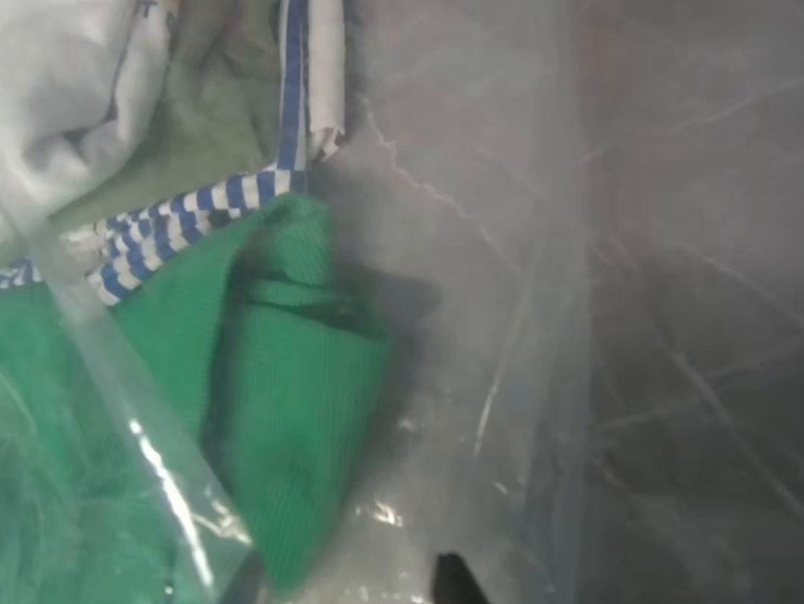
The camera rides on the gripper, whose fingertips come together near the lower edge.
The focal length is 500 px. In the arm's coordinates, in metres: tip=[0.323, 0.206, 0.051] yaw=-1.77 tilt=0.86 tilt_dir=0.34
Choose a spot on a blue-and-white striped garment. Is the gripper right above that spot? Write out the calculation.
Blue-and-white striped garment: at (138, 240)
Where the gripper would land: (412, 547)
Gap right in the image ≈ -0.059 m
Gap up in the image ≈ 0.075 m
Image right, in the arm's axes = (cos(yaw), sin(yaw)) = (cos(-1.77), sin(-1.77)) = (-0.198, -0.980)
Image up, in the arm's axes = (-sin(yaw), cos(yaw)) = (0.980, -0.198)
Move = gap right × image right + gap up × image up = -0.059 × (-0.198, -0.980) + 0.075 × (0.980, -0.198) = (0.085, 0.043) m
New position = tip + move = (0.323, 0.206) + (0.085, 0.043) = (0.408, 0.249) m
Distance to move = √(0.085² + 0.043²) = 0.095 m
Lined up (within 0.02 m)? 0.095 ≥ 0.02, so no
